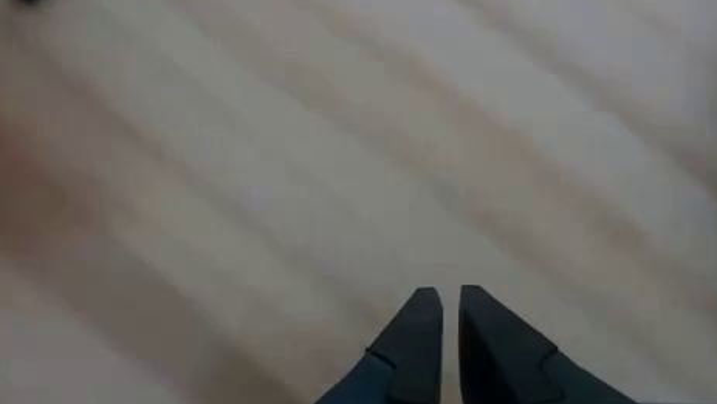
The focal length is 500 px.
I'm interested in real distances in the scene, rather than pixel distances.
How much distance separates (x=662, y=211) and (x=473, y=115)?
0.058m

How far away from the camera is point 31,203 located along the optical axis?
0.144m

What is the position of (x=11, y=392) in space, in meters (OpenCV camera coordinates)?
(-0.089, 0.049, 0.132)

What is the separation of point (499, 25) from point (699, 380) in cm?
11.1

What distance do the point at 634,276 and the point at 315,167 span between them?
0.091 m

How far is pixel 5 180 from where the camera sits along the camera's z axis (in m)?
0.146

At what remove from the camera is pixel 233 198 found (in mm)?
141

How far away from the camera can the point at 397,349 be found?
7.3 cm

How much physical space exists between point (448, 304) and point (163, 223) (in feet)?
0.282

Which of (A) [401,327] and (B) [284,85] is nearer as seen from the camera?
(A) [401,327]

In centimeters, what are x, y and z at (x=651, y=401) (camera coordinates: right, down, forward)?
(7.4, 5.1, 12.0)

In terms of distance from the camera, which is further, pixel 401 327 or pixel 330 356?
pixel 330 356

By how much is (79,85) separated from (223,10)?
4.7 centimetres

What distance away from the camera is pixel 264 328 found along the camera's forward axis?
132 mm

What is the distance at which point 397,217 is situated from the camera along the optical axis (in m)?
0.136

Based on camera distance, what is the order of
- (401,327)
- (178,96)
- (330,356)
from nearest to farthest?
(401,327) → (330,356) → (178,96)

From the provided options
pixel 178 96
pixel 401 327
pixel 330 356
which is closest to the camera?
pixel 401 327

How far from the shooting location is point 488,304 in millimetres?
91

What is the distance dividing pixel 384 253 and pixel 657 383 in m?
0.077

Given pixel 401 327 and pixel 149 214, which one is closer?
pixel 401 327

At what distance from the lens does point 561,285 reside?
0.423 ft

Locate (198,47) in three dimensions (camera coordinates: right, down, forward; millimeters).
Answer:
(-47, -46, 153)

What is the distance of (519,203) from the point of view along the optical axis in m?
0.135
